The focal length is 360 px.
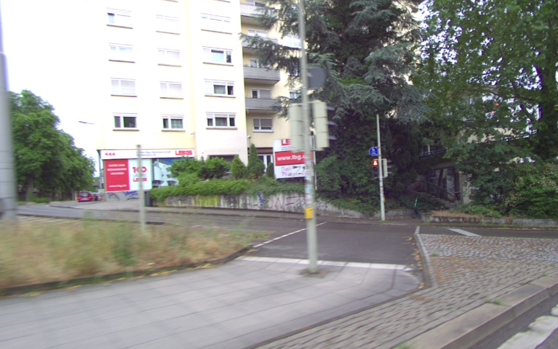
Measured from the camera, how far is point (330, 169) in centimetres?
1913

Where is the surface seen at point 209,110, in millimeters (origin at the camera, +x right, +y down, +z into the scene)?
(-5953, -5299, 31102)

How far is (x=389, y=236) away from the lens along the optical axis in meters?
11.3

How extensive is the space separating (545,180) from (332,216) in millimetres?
9915

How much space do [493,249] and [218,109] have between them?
2647 centimetres

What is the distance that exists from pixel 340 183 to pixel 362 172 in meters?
1.35

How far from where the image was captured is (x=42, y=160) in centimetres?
6005

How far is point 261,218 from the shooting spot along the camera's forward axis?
1738cm

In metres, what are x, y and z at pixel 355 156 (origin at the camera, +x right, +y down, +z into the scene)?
(4.38, -1.00, 20.40)

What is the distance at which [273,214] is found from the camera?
715 inches

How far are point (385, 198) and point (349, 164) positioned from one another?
9.65 feet

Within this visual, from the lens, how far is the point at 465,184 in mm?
29368

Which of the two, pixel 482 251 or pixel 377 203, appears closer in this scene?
pixel 482 251

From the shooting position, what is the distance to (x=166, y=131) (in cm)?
3097

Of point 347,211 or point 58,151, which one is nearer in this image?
point 347,211

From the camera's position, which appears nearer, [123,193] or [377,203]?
[377,203]

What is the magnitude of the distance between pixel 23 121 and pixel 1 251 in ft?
202

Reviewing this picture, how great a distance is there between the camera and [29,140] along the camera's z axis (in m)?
57.7

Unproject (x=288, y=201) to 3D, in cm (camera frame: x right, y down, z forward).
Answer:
(57, 147, 1987)

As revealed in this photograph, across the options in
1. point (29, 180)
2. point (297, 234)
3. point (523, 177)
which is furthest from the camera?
point (29, 180)

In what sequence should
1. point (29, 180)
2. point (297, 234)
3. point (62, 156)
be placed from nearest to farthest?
1. point (297, 234)
2. point (29, 180)
3. point (62, 156)

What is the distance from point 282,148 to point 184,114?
1429 cm

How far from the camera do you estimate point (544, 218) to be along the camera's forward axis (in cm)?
1660
